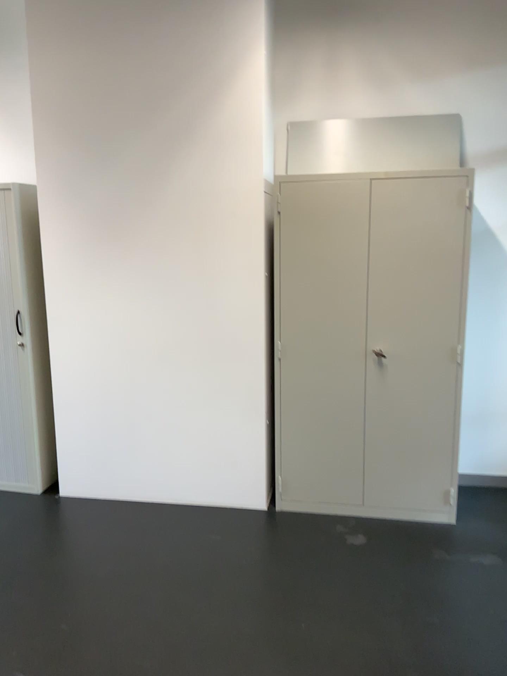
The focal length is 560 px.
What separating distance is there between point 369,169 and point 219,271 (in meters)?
1.06

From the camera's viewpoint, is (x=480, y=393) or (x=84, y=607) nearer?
(x=84, y=607)

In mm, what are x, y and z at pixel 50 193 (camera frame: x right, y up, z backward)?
(-1150, 783, -3197)

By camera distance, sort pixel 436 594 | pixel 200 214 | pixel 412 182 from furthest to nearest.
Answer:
pixel 200 214
pixel 412 182
pixel 436 594

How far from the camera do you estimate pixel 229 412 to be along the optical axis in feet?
10.7

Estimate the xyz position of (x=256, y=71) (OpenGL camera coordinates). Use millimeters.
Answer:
(19, 1340, -2906)

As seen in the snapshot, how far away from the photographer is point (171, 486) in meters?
3.39

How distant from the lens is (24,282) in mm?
3332

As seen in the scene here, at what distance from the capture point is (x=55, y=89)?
3088mm

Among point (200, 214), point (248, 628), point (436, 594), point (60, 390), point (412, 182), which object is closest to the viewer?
point (248, 628)

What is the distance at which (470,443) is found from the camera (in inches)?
139

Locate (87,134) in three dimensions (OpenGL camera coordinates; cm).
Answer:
(-91, 108, -311)

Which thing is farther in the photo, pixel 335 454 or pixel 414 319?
pixel 335 454

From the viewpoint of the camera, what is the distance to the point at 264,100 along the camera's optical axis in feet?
9.68

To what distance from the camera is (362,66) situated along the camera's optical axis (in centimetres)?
328

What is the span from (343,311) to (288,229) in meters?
0.53

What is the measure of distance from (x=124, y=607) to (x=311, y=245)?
76.3 inches

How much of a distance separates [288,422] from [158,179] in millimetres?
1529

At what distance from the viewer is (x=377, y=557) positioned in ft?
9.16

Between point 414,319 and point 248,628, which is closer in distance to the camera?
point 248,628

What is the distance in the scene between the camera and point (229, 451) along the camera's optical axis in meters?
3.30

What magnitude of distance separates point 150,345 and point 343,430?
1.20 metres

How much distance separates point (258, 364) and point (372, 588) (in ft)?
4.17
